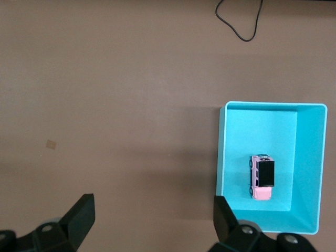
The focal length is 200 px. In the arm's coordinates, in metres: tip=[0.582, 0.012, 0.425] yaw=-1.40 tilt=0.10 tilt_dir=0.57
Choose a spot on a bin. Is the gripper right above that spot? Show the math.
Bin: pixel (273, 104)
Where the gripper would land: (170, 143)
Gap right in the image ~ 0.246 m
Gap up in the image ~ 0.101 m
Image right, in the arm's axes = (cos(yaw), sin(yaw)) = (cos(-1.40), sin(-1.40)) = (0.170, -0.985)
Image up, in the arm's axes = (-sin(yaw), cos(yaw)) = (0.985, 0.170)
Move = gap right * image right + gap up * image up = 0.246 * (0.170, -0.985) + 0.101 * (0.985, 0.170) = (0.141, -0.225) m
New position = tip + move = (0.582, 0.012) + (0.141, -0.225) = (0.723, -0.213) m
Length of the move = sqrt(0.141**2 + (-0.225)**2) = 0.266 m
Lined up (within 0.02 m)? 0.266 >= 0.02, so no
